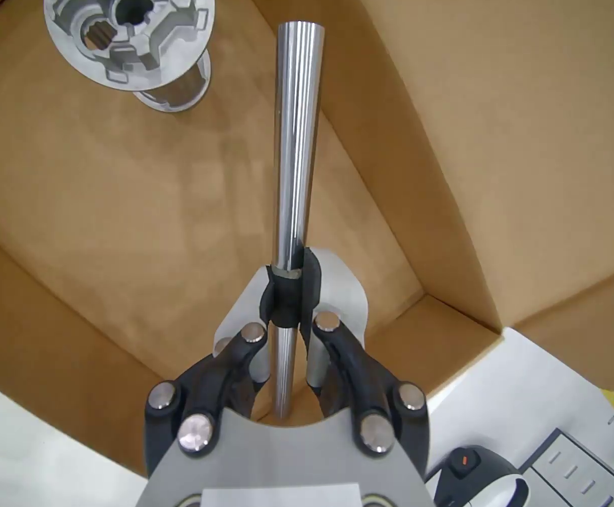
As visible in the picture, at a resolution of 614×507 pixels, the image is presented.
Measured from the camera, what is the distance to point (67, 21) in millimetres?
71

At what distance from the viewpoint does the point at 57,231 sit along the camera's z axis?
0.456 ft

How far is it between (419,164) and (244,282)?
13.2 centimetres

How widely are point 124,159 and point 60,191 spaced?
0.143ft

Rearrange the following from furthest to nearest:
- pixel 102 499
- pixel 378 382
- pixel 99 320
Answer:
pixel 102 499 > pixel 99 320 > pixel 378 382

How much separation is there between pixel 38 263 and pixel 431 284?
10.64 inches

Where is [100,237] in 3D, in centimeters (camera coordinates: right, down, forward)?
(-13.0, -0.9, 14.6)

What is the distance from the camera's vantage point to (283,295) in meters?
0.118

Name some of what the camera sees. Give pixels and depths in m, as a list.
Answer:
- steel rod (296, 141): 0.093 m
- metal hub (129, 44): 0.078 m

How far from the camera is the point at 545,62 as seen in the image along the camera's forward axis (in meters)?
0.094

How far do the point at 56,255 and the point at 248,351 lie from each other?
0.511 feet

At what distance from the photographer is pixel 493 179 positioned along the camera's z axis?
112mm

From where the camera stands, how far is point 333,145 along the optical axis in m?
0.160

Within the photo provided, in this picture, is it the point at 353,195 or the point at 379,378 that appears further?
the point at 353,195

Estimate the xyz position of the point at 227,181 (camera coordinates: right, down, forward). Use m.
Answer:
(-0.051, -0.044, 0.153)

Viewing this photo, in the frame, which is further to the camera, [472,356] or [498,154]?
[472,356]

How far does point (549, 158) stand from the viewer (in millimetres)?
109

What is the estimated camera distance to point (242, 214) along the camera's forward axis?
161 mm
